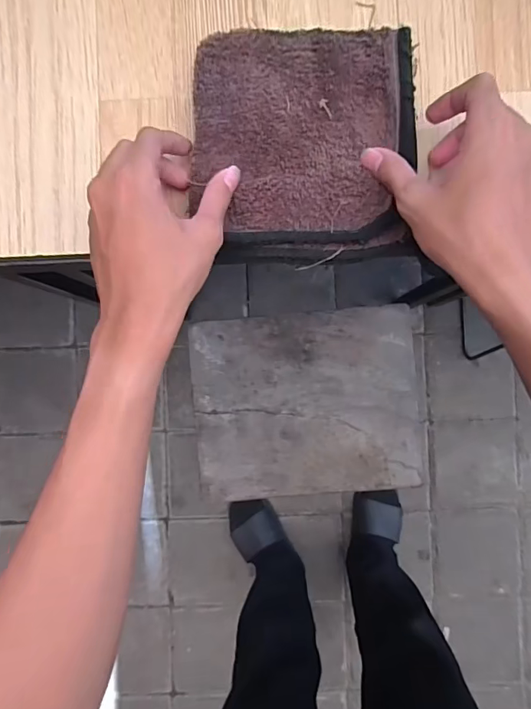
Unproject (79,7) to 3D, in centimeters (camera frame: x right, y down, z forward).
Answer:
(-13.9, -26.0, 34.1)

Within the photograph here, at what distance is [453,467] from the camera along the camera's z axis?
1095mm

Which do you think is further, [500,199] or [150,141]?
[150,141]

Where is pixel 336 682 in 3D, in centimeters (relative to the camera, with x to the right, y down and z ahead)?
(17.6, 80.8, 109.1)

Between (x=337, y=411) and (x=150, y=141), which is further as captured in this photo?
(x=337, y=411)

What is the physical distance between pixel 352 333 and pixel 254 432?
0.183 meters

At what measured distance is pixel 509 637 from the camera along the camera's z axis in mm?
1084

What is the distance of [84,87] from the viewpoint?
33.9 centimetres

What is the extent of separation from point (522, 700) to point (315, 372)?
1107 mm

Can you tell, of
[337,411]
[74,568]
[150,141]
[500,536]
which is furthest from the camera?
[500,536]

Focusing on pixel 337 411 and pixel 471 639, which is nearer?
pixel 337 411

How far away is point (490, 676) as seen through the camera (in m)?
1.076

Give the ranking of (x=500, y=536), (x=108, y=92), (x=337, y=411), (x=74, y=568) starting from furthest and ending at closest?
(x=500, y=536)
(x=337, y=411)
(x=108, y=92)
(x=74, y=568)

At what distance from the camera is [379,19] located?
0.330 m

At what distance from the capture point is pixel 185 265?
0.265 m

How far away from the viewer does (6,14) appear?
1.124 feet

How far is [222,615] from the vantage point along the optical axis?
1127 mm

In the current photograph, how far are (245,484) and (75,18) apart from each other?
0.509m

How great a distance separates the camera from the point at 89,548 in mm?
233

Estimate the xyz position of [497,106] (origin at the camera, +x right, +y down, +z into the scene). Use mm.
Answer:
(132, -141, 253)

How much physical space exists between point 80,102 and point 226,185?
0.440ft

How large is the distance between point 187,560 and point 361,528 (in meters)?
0.445

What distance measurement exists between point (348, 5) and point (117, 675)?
4.535 ft
